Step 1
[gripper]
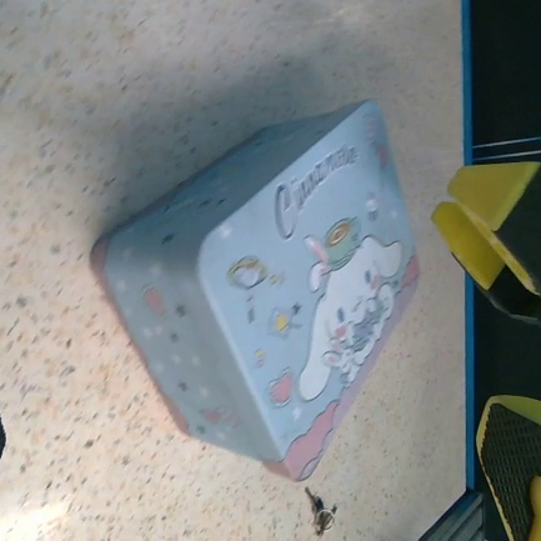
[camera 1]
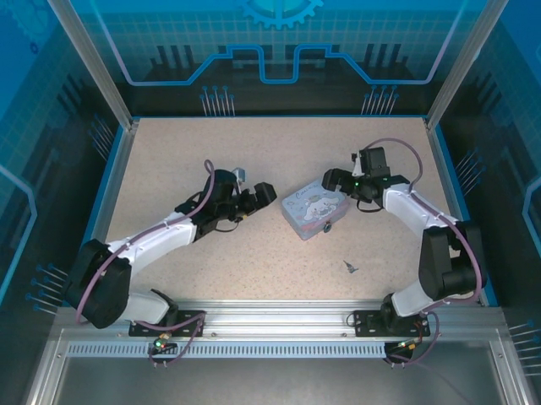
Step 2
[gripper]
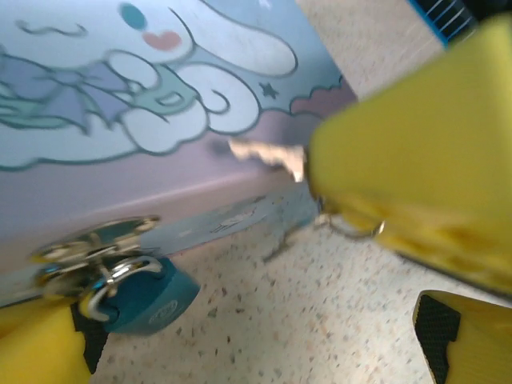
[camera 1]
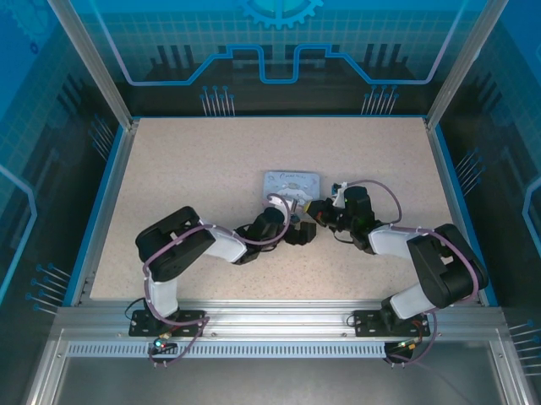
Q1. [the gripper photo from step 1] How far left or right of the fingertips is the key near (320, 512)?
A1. Roughly 2.5 in right.

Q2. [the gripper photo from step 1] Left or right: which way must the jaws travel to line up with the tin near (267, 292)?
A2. The tin near (267, 292)? right.

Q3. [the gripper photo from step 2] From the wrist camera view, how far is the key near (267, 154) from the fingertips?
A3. Close to 2.0 in.

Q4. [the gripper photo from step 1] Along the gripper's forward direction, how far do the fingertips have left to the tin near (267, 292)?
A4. The tin near (267, 292) is 4.0 in ahead.

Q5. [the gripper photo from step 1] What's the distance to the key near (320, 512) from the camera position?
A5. Roughly 14.2 in from the viewpoint.

